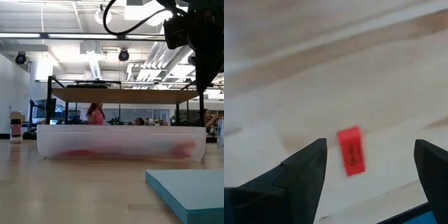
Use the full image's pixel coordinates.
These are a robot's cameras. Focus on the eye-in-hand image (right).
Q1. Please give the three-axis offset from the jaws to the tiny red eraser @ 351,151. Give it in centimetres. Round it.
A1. 2 left, 4 down and 7 forward

